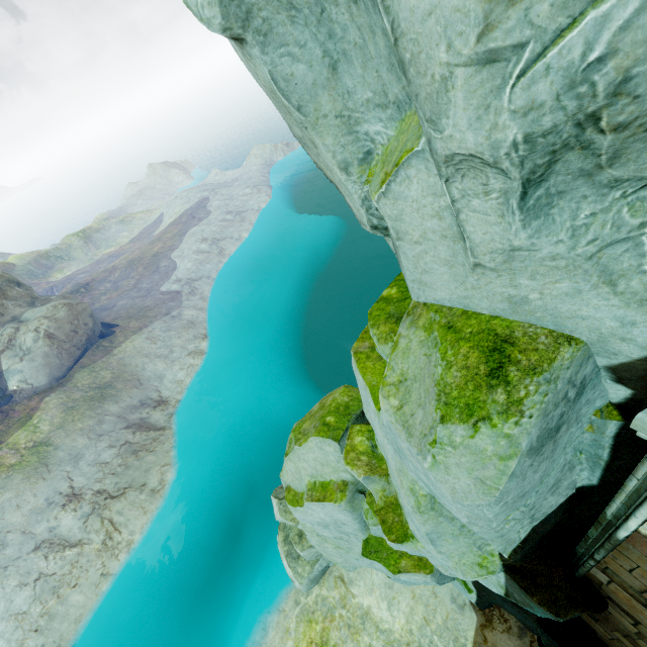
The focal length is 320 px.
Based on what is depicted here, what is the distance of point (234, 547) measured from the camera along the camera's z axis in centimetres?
2094

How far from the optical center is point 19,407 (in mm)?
22875

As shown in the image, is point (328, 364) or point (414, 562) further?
point (328, 364)

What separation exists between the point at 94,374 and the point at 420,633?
89.2 feet

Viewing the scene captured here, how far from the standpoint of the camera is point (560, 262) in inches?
83.8

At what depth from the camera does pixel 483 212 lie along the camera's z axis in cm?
204

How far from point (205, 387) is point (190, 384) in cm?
155

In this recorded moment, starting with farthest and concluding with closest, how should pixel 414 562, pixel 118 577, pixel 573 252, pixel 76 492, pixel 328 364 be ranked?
pixel 328 364
pixel 76 492
pixel 118 577
pixel 414 562
pixel 573 252

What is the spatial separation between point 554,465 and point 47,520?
2660 centimetres

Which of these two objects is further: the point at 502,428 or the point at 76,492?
the point at 76,492

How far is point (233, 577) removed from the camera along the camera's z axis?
19047 mm

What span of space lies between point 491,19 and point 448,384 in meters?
2.48

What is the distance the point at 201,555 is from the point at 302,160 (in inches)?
2522

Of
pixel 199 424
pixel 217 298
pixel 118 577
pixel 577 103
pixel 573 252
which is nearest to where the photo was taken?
pixel 577 103

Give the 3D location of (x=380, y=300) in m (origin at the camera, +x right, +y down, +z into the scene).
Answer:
(0.91, -0.36, 5.14)

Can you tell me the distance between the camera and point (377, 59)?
2189 mm

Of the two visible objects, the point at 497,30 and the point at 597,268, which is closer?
the point at 497,30

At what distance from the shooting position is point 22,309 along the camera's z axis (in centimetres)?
2714

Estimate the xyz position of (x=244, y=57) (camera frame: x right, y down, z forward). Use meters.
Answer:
(-0.62, -2.09, 2.53)

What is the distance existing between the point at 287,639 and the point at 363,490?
9.48 meters

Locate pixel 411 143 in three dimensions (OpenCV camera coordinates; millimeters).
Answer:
(607, -1239, 2221)

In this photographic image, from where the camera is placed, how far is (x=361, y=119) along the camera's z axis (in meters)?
2.62

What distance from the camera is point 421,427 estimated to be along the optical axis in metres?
3.21
